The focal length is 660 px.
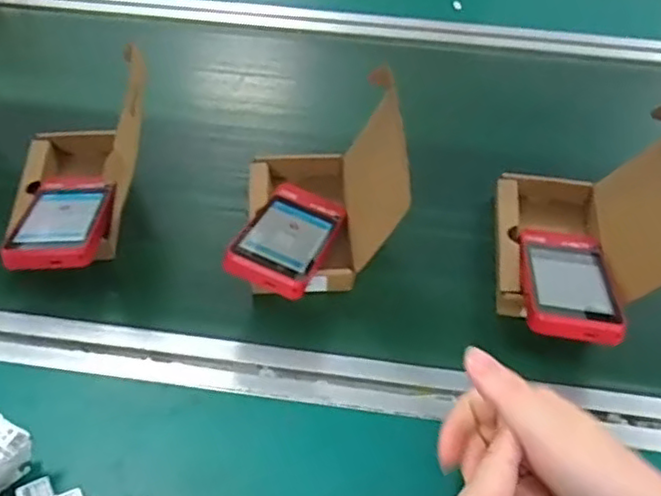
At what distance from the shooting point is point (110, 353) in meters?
0.492

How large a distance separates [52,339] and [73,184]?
0.153 meters

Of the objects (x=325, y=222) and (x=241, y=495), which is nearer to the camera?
(x=241, y=495)

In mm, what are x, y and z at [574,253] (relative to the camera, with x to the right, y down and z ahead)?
(191, 4, 518)

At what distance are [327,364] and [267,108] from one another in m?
0.340

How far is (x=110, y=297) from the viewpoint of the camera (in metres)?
0.526

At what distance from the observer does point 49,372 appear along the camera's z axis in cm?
47.9

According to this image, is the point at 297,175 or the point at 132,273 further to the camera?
the point at 297,175

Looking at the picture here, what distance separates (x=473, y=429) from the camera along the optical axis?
0.390 m

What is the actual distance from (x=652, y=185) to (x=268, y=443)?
35.1cm

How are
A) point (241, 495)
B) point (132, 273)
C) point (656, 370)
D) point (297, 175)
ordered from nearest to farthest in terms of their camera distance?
point (241, 495) < point (656, 370) < point (132, 273) < point (297, 175)

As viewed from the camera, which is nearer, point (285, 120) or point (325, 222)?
point (325, 222)

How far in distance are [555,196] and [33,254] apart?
441 millimetres

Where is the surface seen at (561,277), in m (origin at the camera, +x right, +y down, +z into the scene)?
(0.169, 0.022, 0.484)

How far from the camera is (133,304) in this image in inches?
20.57

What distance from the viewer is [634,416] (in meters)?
0.454

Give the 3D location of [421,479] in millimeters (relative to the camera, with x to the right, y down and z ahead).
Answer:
(57, 146, 419)

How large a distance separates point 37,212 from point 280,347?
0.235 meters

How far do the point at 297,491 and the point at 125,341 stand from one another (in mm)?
176

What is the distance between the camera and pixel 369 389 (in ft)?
1.527

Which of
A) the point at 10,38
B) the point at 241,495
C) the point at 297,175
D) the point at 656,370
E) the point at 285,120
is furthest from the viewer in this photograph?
the point at 10,38

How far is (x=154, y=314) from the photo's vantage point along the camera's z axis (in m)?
0.518

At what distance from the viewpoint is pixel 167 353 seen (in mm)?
494
